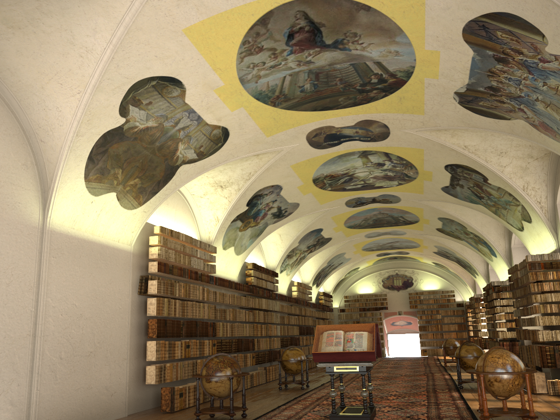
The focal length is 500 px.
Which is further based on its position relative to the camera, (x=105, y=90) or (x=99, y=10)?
(x=105, y=90)

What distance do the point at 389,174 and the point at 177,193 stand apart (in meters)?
7.73

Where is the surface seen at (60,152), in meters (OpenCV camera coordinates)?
(-4.34, -1.13, 9.89)

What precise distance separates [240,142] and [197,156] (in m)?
1.28

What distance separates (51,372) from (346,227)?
61.3ft

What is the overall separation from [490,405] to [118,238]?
9.93 meters

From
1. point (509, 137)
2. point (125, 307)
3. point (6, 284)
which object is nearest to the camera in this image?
point (6, 284)

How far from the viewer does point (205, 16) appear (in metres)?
8.94

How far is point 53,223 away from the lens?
10.3 meters

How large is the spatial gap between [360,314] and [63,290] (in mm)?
31854

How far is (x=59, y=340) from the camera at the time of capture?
1005cm

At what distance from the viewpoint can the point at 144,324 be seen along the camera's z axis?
43.9 ft

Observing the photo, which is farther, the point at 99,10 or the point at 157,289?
the point at 157,289

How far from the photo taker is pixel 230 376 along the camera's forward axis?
1064 centimetres

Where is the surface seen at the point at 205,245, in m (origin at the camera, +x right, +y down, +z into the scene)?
(-2.41, 1.14, 16.24)

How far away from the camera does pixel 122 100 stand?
394 inches

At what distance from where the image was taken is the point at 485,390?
31.6 ft

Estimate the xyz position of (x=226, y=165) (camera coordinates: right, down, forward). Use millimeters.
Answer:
(-1642, -1346, 15346)

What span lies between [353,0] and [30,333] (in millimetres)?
8522

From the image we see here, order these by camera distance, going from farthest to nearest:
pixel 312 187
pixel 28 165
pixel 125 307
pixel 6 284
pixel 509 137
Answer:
pixel 312 187
pixel 509 137
pixel 125 307
pixel 28 165
pixel 6 284

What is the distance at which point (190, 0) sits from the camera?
27.9 ft

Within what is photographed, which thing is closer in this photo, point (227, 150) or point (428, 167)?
point (227, 150)

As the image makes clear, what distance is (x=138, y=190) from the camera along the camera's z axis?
12.4 meters
